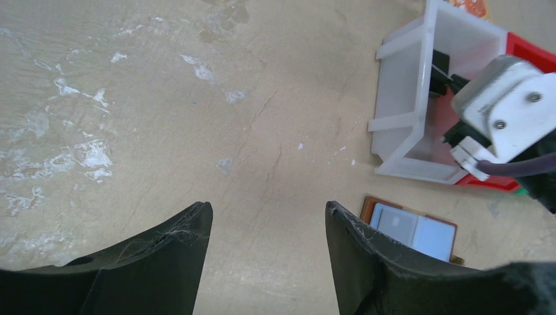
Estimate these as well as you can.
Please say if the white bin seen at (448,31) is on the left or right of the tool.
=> right
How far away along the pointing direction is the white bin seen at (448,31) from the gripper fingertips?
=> 23.5 cm
